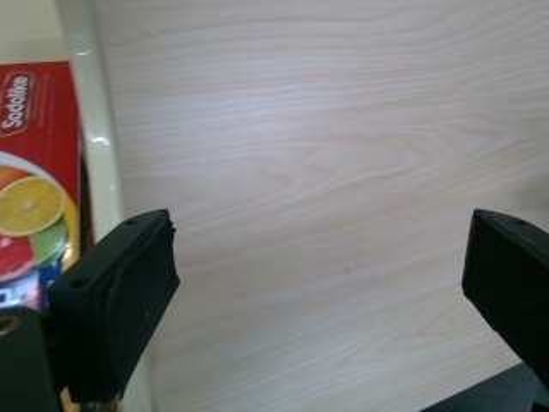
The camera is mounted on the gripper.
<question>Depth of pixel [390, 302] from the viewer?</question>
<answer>Looks like 34.0 centimeters.</answer>
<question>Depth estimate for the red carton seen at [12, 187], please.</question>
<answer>16.4 centimeters from the camera.</answer>
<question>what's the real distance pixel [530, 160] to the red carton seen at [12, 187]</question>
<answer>Just about 45.6 centimeters.</answer>
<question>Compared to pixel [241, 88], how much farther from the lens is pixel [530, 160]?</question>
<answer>Around 9.4 centimeters, I think.</answer>
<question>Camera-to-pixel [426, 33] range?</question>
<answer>About 35.2 centimeters.</answer>
